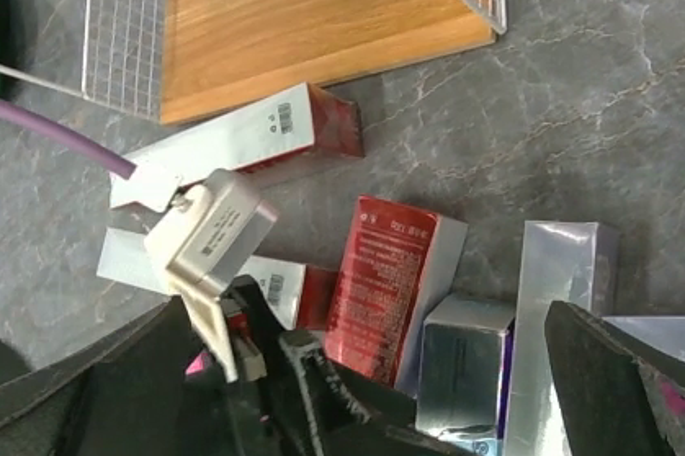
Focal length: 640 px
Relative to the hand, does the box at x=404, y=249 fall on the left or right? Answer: right
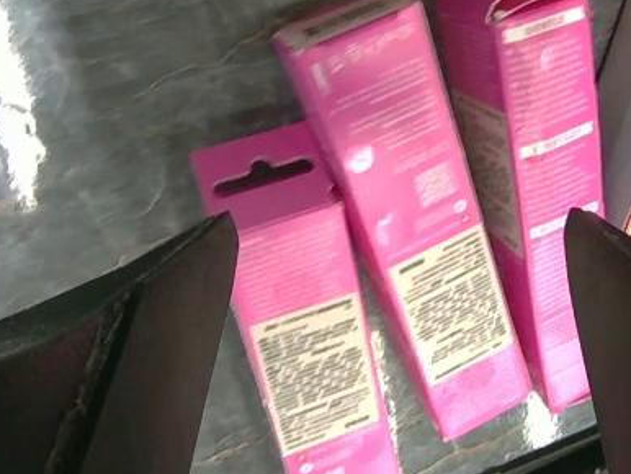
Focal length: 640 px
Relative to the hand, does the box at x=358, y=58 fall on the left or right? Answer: left
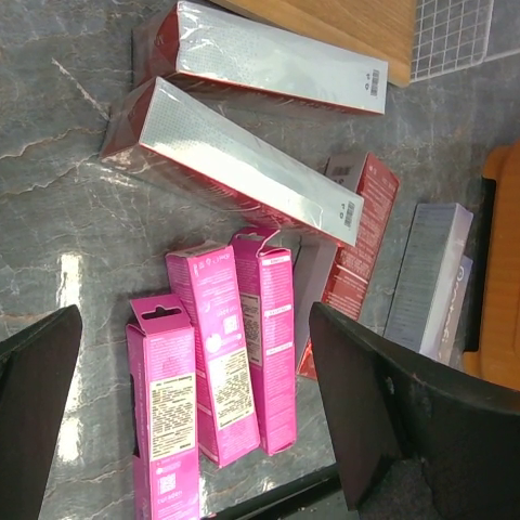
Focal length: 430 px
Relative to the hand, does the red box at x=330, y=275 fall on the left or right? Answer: right
